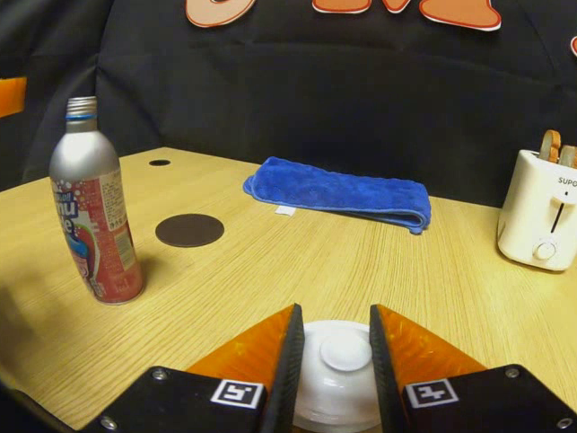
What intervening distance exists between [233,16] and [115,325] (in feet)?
2.33

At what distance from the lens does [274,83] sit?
1.853ft

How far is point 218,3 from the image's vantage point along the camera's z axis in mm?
512

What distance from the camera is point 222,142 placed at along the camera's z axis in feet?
2.38

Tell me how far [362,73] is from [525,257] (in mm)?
462

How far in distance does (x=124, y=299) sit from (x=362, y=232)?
13.09 inches

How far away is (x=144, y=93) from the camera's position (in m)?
0.77

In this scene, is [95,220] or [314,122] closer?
[95,220]

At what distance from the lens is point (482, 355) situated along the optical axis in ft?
0.61

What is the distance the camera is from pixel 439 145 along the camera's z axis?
1.548ft

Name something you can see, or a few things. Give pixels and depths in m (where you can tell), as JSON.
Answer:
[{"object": "white toaster", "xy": [549, 210], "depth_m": 0.246}, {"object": "table", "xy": [294, 278], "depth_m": 0.316}, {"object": "white teacup lid", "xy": [341, 394]}, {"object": "dark round coaster", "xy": [189, 231], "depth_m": 0.403}, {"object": "folded blue cloth", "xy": [341, 191], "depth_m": 0.498}, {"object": "bottle", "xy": [93, 215], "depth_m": 0.193}]

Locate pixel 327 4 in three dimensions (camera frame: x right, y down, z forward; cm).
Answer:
(5.6, -46.9, 41.3)

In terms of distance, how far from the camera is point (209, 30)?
0.56 m

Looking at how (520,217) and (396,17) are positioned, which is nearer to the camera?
(520,217)

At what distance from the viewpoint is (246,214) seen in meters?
0.46

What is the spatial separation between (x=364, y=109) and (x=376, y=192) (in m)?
0.19

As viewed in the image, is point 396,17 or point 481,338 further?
point 396,17

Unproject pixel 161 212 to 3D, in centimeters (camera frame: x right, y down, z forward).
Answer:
(-21.6, -0.2, 45.2)
